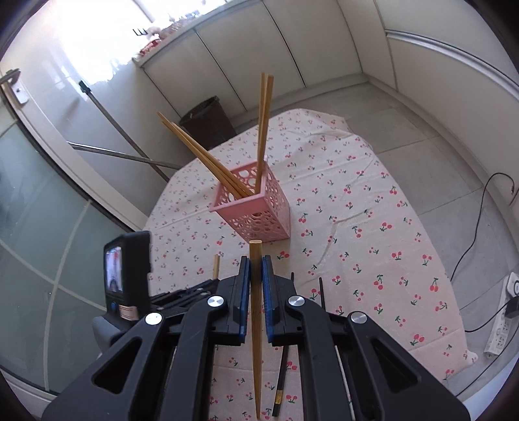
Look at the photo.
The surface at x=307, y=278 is 0.0 cm above the table.
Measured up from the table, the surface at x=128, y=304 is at 16.9 cm.
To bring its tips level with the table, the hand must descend 13.7 cm.
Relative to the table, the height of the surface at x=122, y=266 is 18.1 cm.
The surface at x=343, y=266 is 0.0 cm above the table.
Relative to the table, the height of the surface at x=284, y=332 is 17.7 cm.
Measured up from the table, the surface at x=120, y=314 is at 16.8 cm.
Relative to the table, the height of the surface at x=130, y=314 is 16.5 cm.
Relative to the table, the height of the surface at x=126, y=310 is 16.8 cm.
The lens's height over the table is 24.9 cm.
